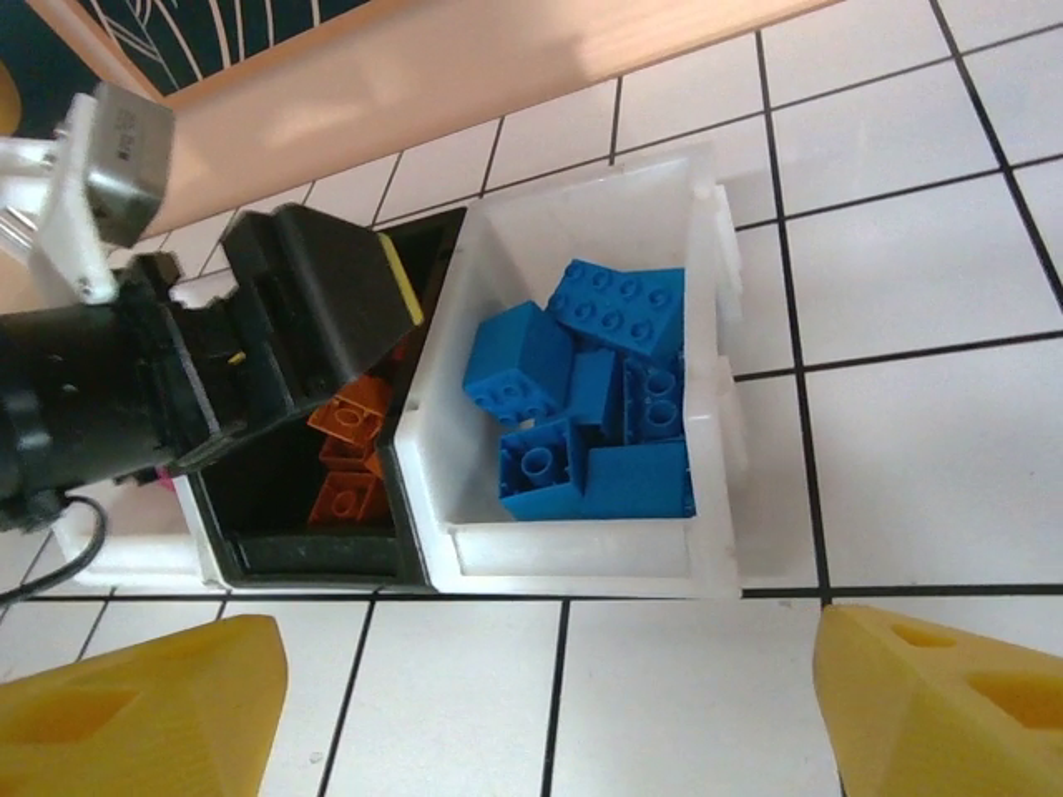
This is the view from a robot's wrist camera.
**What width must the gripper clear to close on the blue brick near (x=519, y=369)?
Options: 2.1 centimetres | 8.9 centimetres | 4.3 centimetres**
4.3 centimetres

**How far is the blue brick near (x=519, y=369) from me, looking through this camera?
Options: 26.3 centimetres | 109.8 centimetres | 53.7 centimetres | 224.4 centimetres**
26.3 centimetres

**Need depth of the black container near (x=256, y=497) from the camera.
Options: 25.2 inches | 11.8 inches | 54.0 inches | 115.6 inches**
11.8 inches

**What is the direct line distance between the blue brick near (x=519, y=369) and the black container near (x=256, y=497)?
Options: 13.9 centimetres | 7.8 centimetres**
13.9 centimetres

